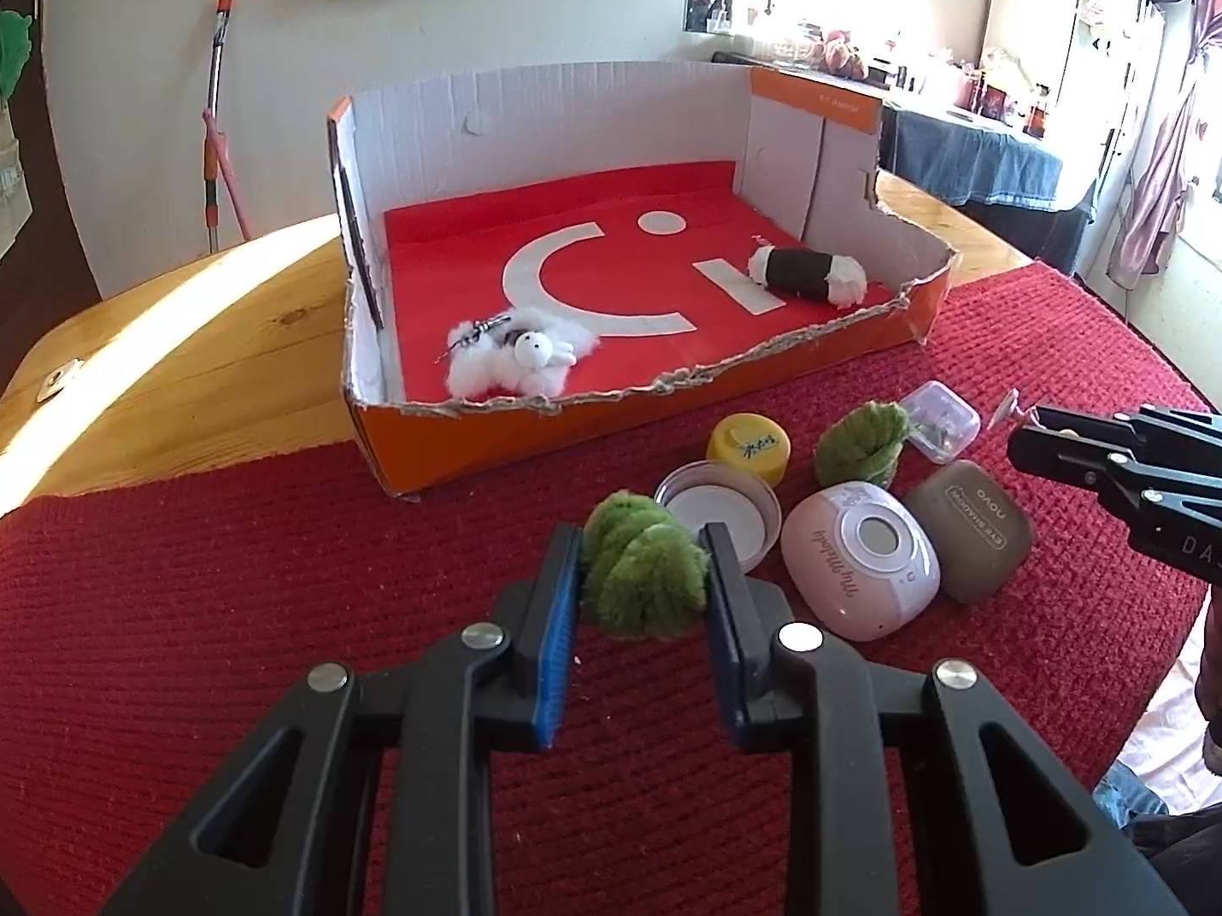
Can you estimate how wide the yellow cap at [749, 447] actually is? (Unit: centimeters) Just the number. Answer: 3.0
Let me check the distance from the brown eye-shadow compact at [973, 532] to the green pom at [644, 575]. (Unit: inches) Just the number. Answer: 4.9
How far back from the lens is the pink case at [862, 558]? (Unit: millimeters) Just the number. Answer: 137
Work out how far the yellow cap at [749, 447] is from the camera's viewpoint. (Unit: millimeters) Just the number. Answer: 184
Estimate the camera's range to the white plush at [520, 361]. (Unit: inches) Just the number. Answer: 7.7
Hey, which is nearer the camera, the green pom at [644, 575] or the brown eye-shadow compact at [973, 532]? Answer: green pom
